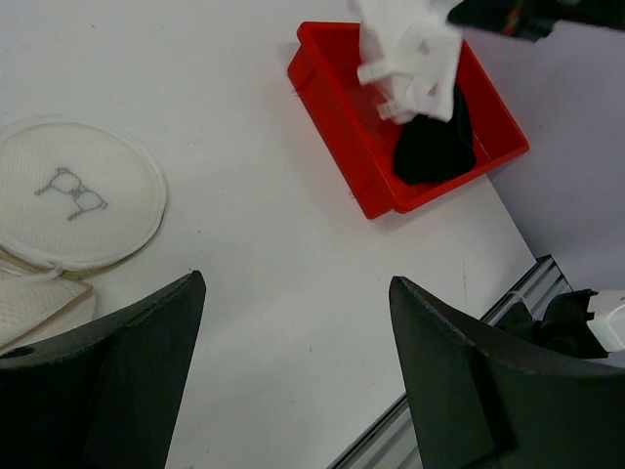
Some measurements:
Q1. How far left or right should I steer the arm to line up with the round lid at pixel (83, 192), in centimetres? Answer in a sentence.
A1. Lining my fingers up with the round lid at pixel (83, 192) takes a sideways move of 21.6 cm to the left.

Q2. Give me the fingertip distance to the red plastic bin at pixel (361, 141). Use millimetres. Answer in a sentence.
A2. Measured at the fingertips, my distance to the red plastic bin at pixel (361, 141) is 377 mm.

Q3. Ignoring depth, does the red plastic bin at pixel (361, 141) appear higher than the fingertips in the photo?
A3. Yes.

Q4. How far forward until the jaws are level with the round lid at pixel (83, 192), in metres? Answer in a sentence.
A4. Moving straight along its axis, the tool tip reaches the level of the round lid at pixel (83, 192) after 0.181 m.

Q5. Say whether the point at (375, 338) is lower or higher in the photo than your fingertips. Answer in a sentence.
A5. The point at (375, 338) is lower in the photo.

